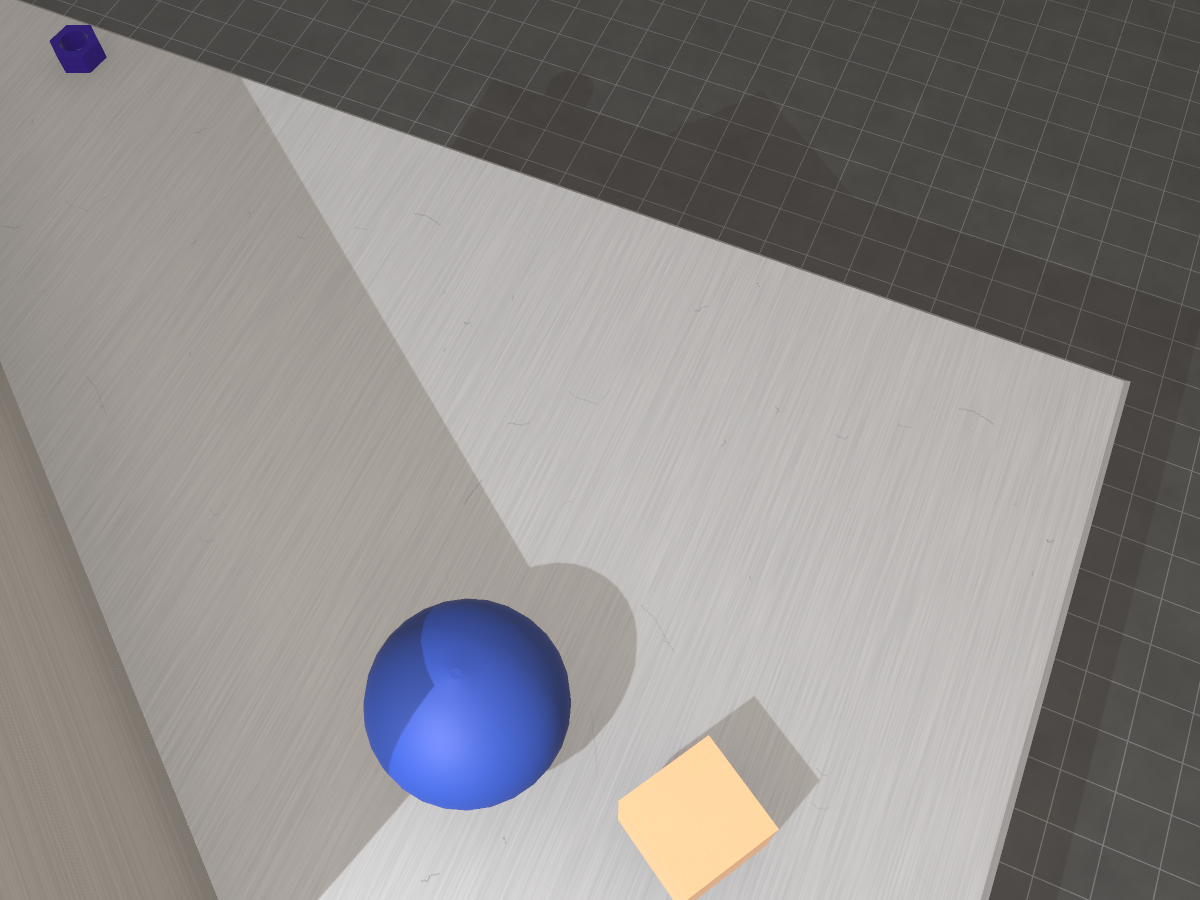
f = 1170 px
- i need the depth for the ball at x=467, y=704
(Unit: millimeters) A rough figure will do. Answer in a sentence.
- That's 223 millimeters.
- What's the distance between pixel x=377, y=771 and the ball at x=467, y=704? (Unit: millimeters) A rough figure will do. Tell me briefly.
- roughly 49 millimeters
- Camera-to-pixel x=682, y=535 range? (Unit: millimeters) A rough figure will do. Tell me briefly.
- Approximately 283 millimeters.
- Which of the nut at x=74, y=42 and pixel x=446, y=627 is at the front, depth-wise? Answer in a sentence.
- Pixel x=446, y=627 is the nearer one.
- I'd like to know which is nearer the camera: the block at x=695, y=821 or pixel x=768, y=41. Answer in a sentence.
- The block at x=695, y=821 is nearer the lens.
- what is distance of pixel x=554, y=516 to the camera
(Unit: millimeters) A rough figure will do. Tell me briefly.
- Depth: 286 millimeters.
